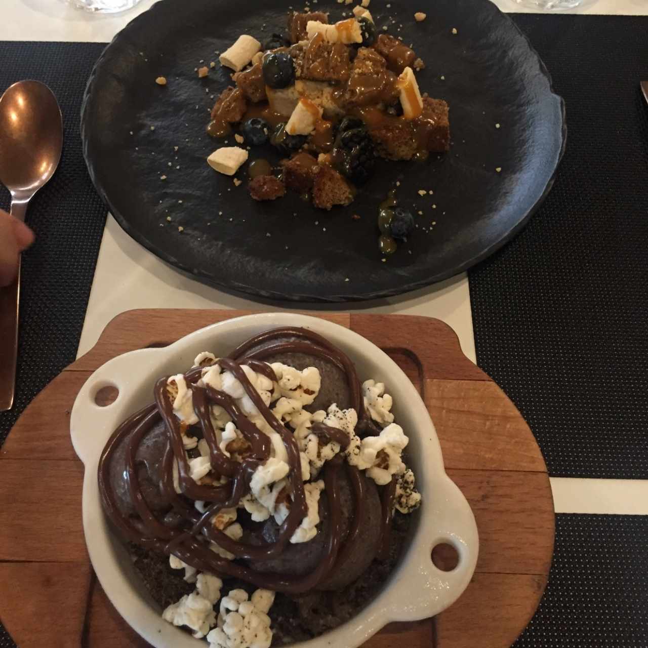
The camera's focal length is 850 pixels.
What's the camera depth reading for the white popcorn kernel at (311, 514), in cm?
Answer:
about 34.4 centimetres
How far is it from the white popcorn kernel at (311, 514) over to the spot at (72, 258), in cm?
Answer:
about 23.8 centimetres
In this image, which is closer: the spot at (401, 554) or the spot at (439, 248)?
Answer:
the spot at (401, 554)
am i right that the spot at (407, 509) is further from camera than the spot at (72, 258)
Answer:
no
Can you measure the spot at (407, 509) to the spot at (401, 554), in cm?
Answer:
about 2.0 centimetres
